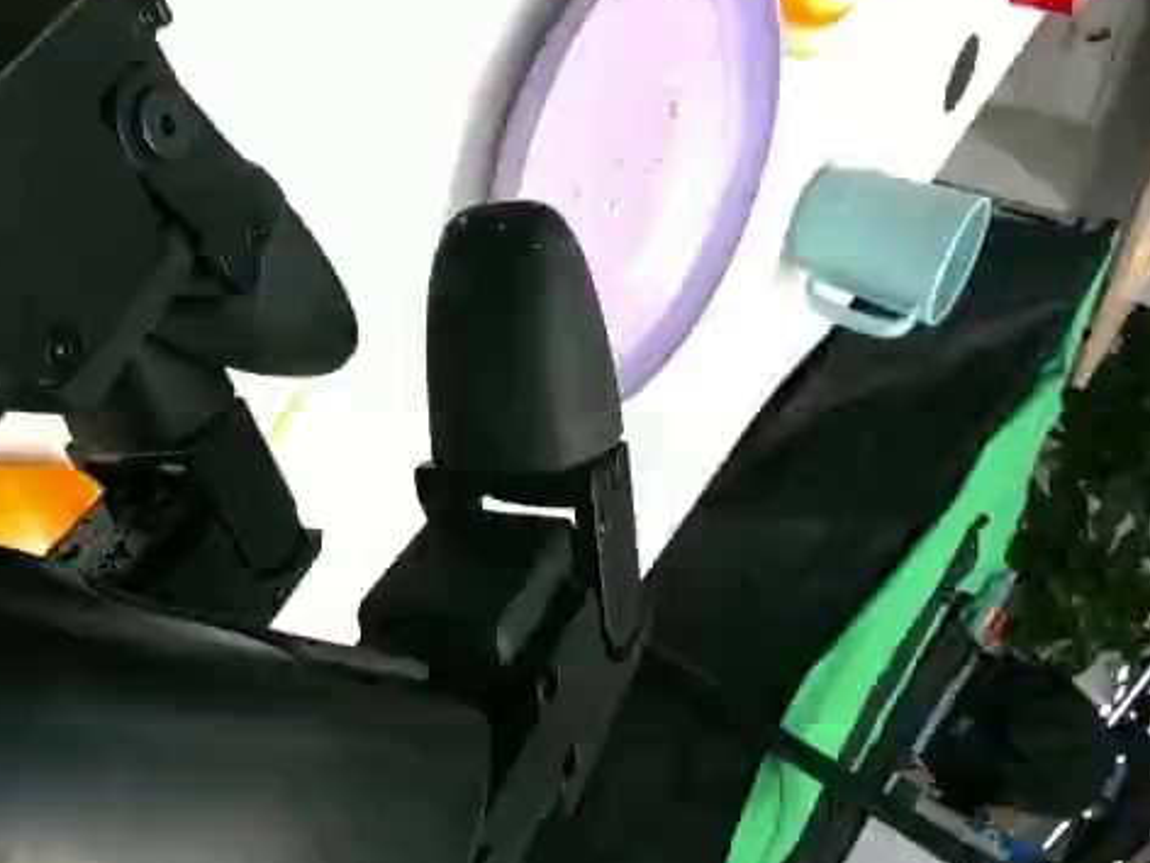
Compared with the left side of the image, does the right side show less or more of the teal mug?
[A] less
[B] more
[B] more
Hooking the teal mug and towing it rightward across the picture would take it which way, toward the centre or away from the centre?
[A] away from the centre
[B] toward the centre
[A] away from the centre
